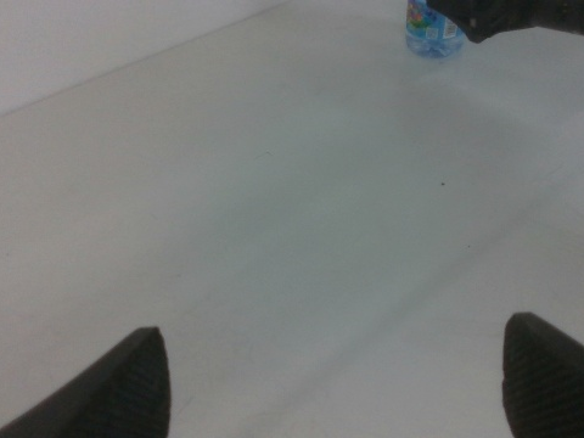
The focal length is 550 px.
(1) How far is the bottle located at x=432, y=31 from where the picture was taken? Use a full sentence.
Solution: From the lens, the bottle located at x=432, y=31 is about 55.9 centimetres away.
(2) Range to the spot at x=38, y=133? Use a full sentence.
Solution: The photo places the spot at x=38, y=133 at a depth of 57.1 centimetres.
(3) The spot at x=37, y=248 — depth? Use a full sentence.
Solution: The z-distance from the camera to the spot at x=37, y=248 is 45.6 centimetres.
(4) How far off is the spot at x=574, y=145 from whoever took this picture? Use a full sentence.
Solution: Looking through the camera, the spot at x=574, y=145 is about 48.7 centimetres away.
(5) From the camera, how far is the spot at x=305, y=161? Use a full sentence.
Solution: The distance from the camera to the spot at x=305, y=161 is 50.5 centimetres.
